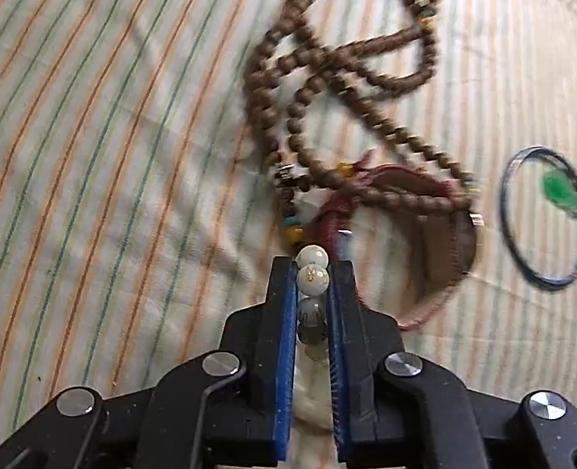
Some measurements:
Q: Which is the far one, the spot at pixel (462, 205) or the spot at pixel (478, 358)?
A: The spot at pixel (478, 358).
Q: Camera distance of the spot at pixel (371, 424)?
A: 7.5 cm.
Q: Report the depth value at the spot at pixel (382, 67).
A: 19.0 cm.
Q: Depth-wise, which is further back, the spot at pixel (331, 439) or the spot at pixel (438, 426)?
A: The spot at pixel (331, 439).
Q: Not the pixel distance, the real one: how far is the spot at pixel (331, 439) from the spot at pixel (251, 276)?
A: 6.5 cm.
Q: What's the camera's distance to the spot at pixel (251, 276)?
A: 15.6 cm.
